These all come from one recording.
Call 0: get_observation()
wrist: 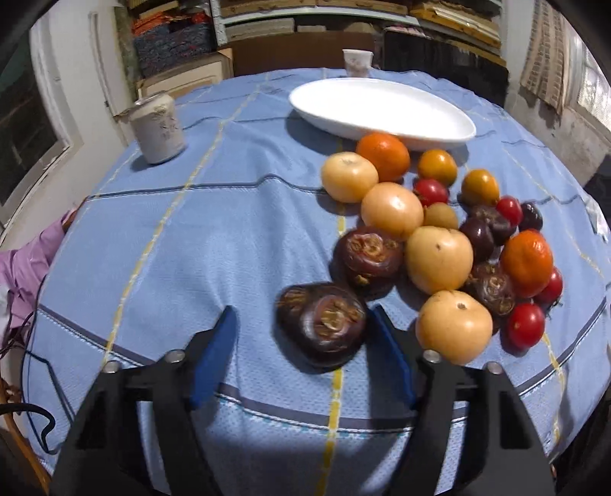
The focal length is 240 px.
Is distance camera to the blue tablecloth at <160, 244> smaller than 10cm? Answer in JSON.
{"estimate": false}
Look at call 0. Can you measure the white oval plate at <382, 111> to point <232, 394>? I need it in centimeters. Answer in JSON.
{"estimate_cm": 37.2}
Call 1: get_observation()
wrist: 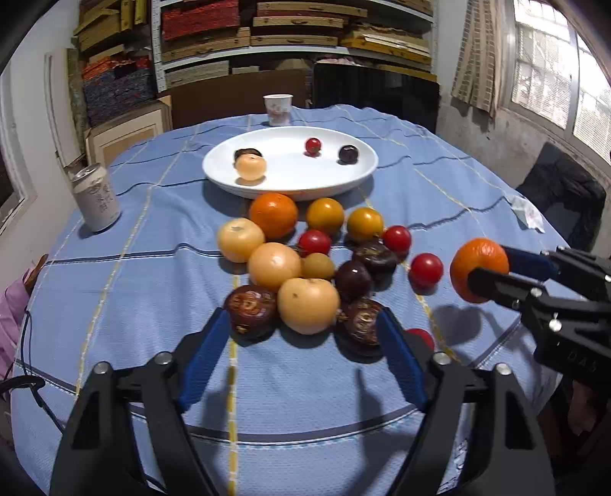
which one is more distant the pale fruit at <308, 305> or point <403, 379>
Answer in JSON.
{"estimate": "pale fruit at <308, 305>"}
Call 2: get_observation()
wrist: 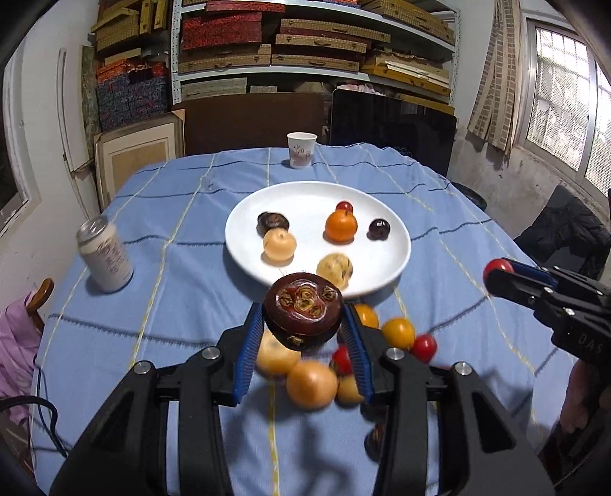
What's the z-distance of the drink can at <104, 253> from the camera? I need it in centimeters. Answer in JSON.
{"estimate_cm": 21.0}
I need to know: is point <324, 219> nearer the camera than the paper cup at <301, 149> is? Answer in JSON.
{"estimate": true}
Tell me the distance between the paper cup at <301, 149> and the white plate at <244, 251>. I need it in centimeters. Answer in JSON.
{"estimate_cm": 34.3}
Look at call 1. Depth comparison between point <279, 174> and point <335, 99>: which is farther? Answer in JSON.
{"estimate": "point <335, 99>"}
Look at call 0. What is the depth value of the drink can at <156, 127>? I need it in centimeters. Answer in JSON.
{"estimate_cm": 21.4}
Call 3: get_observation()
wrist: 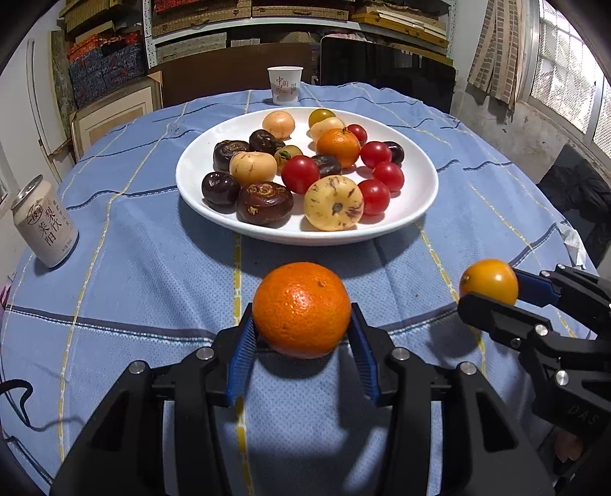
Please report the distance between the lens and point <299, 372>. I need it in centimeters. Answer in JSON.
{"estimate_cm": 11.7}
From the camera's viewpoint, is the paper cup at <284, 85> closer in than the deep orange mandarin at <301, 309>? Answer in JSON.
{"estimate": false}
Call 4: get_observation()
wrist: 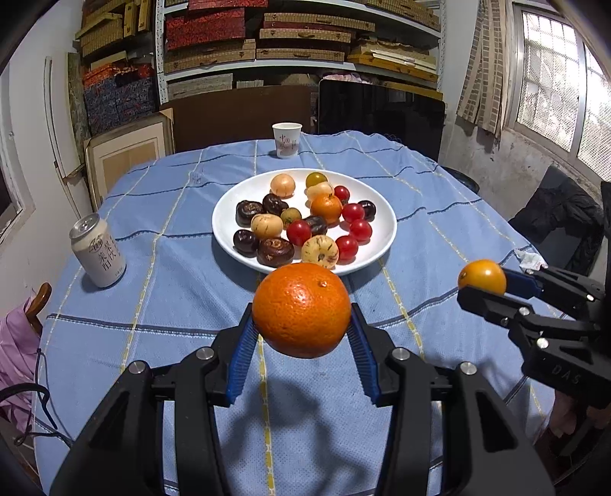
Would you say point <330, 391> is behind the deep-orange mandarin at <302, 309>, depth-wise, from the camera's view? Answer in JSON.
{"estimate": true}
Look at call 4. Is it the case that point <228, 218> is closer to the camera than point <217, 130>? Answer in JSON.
{"estimate": true}
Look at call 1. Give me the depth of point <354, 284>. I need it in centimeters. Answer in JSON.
{"estimate_cm": 16.9}
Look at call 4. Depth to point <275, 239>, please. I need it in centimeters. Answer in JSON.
{"estimate_cm": 27.7}
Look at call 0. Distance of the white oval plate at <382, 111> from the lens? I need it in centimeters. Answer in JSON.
{"estimate_cm": 29.0}
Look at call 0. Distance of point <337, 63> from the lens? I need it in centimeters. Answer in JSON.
{"estimate_cm": 101.4}
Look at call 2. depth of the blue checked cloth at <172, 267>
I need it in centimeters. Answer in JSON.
{"estimate_cm": 28.1}
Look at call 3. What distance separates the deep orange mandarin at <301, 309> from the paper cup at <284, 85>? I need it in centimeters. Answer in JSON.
{"estimate_cm": 46.0}
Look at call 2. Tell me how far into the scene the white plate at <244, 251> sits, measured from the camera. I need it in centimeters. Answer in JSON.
{"estimate_cm": 28.8}
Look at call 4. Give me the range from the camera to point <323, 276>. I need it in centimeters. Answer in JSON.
{"estimate_cm": 10.5}
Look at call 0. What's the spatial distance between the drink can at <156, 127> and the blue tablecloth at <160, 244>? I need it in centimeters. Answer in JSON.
{"estimate_cm": 16.4}
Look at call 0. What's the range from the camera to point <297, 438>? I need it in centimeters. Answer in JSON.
{"estimate_cm": 8.3}
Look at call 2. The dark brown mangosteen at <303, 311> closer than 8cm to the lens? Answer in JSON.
{"estimate": false}
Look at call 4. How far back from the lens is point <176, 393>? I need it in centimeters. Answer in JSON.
{"estimate_cm": 5.5}
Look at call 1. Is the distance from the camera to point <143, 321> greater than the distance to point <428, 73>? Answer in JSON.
{"estimate": false}
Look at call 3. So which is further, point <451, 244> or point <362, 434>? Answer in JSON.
{"estimate": "point <451, 244>"}
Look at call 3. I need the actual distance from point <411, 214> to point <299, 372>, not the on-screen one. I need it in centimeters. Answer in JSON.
{"estimate_cm": 12.3}
